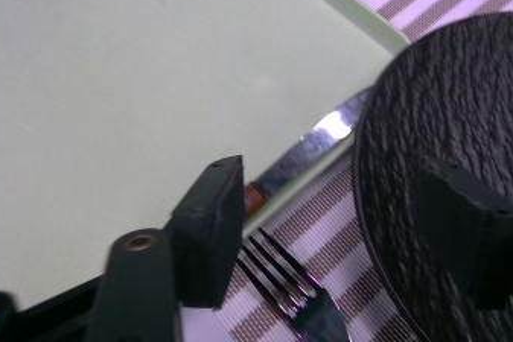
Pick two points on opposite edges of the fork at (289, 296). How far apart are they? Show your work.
Actual size ≈ 2.4 cm
Opposite edges: (275, 310), (313, 275)
Size in pixels = sqrt((313 - 275)^2 + (310 - 275)^2) = 52 px
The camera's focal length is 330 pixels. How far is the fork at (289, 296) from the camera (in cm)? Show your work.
Distance = focal length * actual size / size in pixels = 330 * 2.4 / 52 = 15.2 cm
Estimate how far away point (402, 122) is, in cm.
17.1
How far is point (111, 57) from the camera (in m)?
0.210
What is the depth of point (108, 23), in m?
0.221
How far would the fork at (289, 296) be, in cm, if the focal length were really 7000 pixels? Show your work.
Distance = focal length * actual size / size in pixels = 7000 * 2.4 / 52 = 323.1 cm
